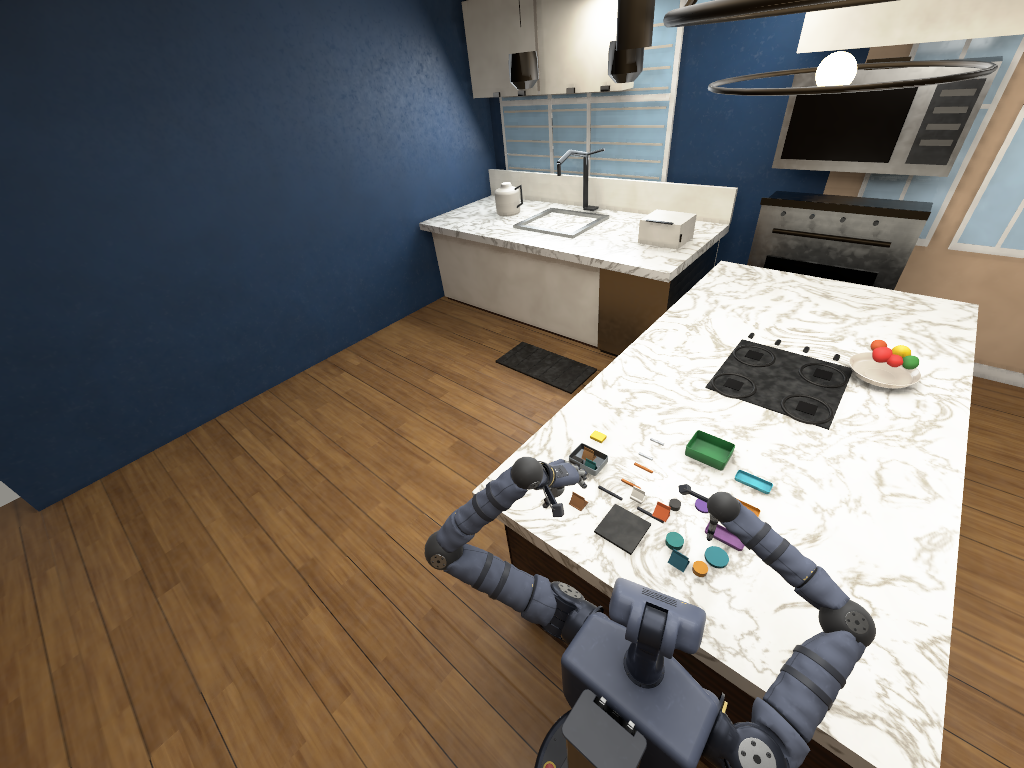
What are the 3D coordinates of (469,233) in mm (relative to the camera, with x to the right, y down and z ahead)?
(-416, -1473, 4209)

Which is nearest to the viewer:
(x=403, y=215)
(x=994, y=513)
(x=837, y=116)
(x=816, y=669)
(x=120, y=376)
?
(x=816, y=669)

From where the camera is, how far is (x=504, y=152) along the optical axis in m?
5.047

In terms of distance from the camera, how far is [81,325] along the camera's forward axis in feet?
9.566

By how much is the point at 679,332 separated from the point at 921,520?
4.351 ft

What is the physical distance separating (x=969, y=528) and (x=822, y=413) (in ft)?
4.690

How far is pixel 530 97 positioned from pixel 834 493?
4543mm

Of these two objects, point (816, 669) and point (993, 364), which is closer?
point (816, 669)

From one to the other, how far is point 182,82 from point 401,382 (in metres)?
2.563

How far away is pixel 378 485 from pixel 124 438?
6.930 ft

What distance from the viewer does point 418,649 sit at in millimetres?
2106

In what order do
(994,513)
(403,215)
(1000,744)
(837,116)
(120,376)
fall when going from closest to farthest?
(1000,744) < (994,513) < (837,116) < (120,376) < (403,215)

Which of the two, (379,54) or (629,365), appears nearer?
(629,365)

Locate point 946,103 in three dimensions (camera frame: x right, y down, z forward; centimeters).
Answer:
(240.1, -155.0, 237.6)

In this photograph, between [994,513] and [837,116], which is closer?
[994,513]

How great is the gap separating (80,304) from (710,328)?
13.262 ft

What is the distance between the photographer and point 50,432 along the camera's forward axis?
298.0 cm

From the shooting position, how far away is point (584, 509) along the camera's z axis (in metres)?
1.560

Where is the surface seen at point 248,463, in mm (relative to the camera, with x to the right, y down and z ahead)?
(-2002, 604, 3267)

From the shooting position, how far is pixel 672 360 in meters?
2.230

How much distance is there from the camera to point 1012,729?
5.483ft

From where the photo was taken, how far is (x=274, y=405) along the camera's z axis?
3.827 meters

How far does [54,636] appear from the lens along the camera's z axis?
233.4cm
